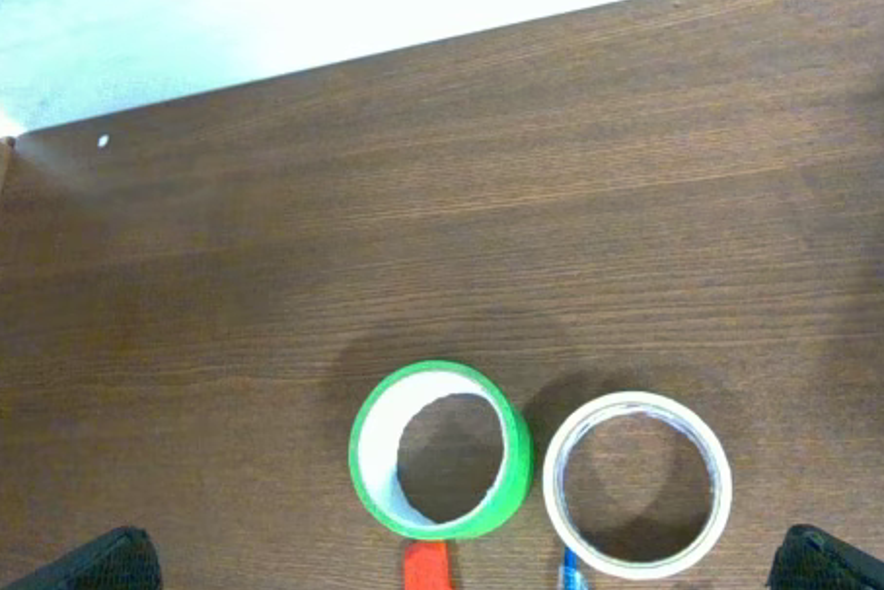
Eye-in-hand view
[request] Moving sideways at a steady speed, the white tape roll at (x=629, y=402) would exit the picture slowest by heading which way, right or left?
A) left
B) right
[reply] A)
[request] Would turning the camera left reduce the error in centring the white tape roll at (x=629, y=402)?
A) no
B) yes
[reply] A)
